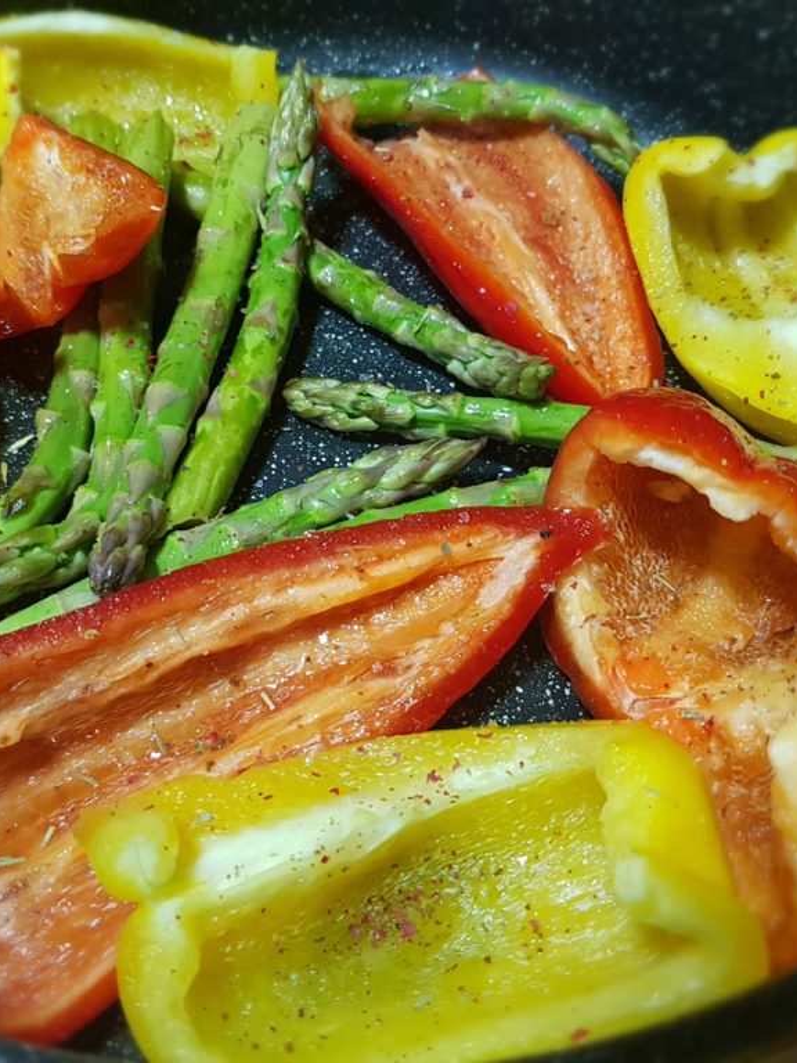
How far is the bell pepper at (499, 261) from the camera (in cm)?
21.8
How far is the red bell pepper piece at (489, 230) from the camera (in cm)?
21.8
